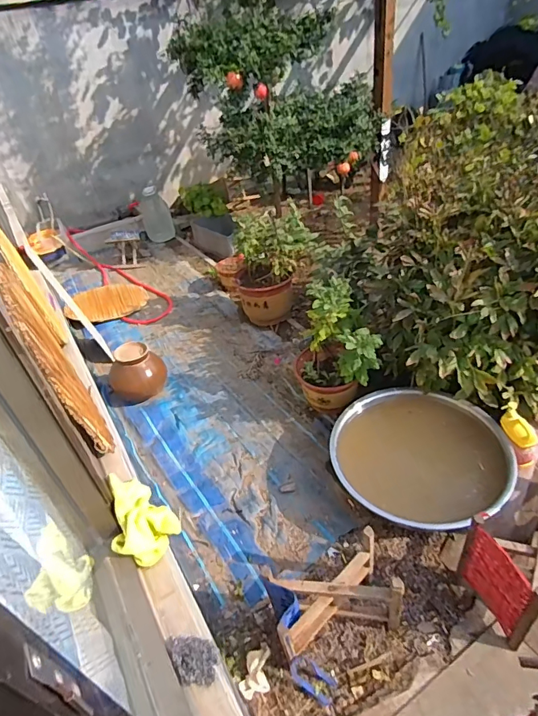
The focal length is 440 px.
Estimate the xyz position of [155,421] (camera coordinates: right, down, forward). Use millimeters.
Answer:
(-570, 320, 2195)

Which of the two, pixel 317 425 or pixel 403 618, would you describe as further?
pixel 317 425

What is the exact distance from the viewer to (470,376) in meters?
1.679

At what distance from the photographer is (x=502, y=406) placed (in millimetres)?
1750

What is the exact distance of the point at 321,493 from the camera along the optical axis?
5.813ft

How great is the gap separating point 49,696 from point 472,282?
1.740 meters

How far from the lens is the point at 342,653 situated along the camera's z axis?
1336 mm

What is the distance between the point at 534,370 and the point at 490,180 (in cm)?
91.5

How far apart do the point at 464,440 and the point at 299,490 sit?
28.63 inches

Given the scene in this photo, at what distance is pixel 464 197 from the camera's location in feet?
6.625

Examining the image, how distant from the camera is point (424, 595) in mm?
1435

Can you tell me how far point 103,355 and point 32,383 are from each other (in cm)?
215.6

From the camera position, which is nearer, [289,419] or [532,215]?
[532,215]

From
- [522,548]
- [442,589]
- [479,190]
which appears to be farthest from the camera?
[479,190]

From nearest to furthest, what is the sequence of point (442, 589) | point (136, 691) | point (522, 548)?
point (136, 691)
point (522, 548)
point (442, 589)

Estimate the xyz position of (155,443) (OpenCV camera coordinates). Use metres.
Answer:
(-0.541, 0.410, 2.085)

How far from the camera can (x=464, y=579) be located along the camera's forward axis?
1.444m

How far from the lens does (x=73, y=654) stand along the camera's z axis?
0.509 m

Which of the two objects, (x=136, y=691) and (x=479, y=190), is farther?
(x=479, y=190)

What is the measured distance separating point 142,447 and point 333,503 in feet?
3.090

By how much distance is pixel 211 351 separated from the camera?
2692 millimetres

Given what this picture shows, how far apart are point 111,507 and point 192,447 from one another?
112.1 centimetres

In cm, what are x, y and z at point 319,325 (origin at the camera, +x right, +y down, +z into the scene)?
(22.5, -14.6, 194.8)
